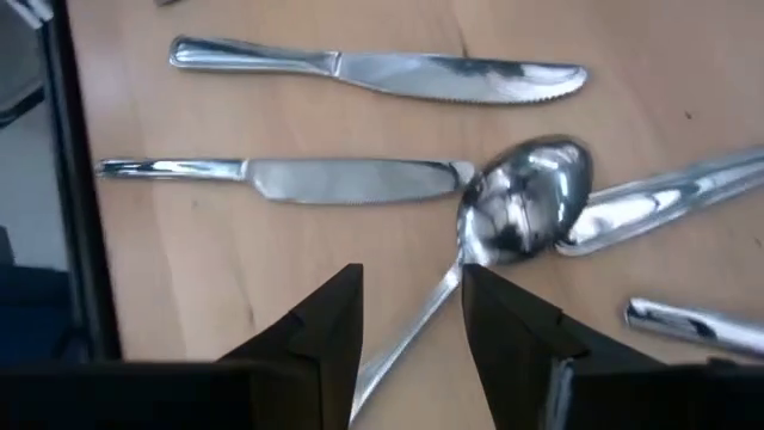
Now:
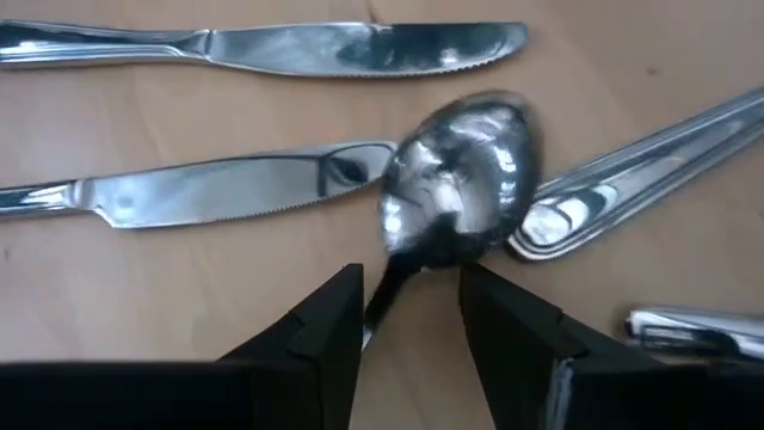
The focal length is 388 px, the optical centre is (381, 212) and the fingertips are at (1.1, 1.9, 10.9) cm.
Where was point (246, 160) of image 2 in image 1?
[363, 161]
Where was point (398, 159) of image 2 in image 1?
[483, 180]
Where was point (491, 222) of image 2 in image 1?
[547, 234]
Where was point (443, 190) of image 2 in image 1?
[512, 207]
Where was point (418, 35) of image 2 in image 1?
[501, 70]
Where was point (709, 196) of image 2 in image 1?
[713, 223]
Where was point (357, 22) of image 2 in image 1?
[452, 55]
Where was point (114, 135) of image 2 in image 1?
[265, 128]
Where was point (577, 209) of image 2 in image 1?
[608, 220]
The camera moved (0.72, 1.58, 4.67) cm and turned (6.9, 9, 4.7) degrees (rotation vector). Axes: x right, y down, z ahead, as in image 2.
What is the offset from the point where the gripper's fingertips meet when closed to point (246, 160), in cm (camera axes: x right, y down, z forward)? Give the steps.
Same point in image 1: (363, 161)
Lens distortion: small
Without the rotation = (363, 161) rotated by (-6.9, -9, -4.7) degrees = (299, 212)
Parallax in x = 299 − 246 = 53 px
Pixels from centre = 299 − 381 = -82 px
Depth = (focal length × move right − pixels from centre × move ahead) ÷ parallax = (388 × 0.72 − (-82) × 4.67) ÷ 53 = (279.36 − (-382.94)) ÷ 53 = 662.3 ÷ 53 = 12.5 cm
Right of the camera = (x − centre x) × depth ÷ focal length = (246 − 381) × 12.5 ÷ 388 = -4.3 cm
Down from the camera = (y − centre y) × depth ÷ focal length = (160 − 212) × 12.5 ÷ 388 = -1.7 cm
From the fingertips = (right, down, depth) − fingertips = (-4.3, -1.7, 12.5) − (1.1, 1.9, 10.9) = (-5.4, -3.6, 1.6) cm
Between the fingers? no
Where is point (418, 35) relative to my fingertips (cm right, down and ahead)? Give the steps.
Same point in image 1: (501, 70)
Lens distortion: small
Without the rotation = (501, 70) rotated by (-6.9, -9, -4.7) degrees = (425, 118)
Parallax in y = 118 − 35 = 83 px
Pixels from centre = 118 − 212 = -94 px
Depth = (focal length × move down − pixels from centre × move ahead) ÷ parallax = (388 × 1.58 − (-94) × 4.67) ÷ 83 = (613.04 − (-438.98)) ÷ 83 = 1052.02 ÷ 83 = 12.7 cm
Right of the camera = (x − centre x) × depth ÷ focal length = (418 − 381) × 12.7 ÷ 388 = 1.2 cm
Down from the camera = (y − centre y) × depth ÷ focal length = (35 − 212) × 12.7 ÷ 388 = -5.8 cm
From the fingertips = (right, down, depth) − fingertips = (1.2, -5.8, 12.7) − (1.1, 1.9, 10.9) = (0.1, -7.7, 1.8) cm
Between the fingers? no
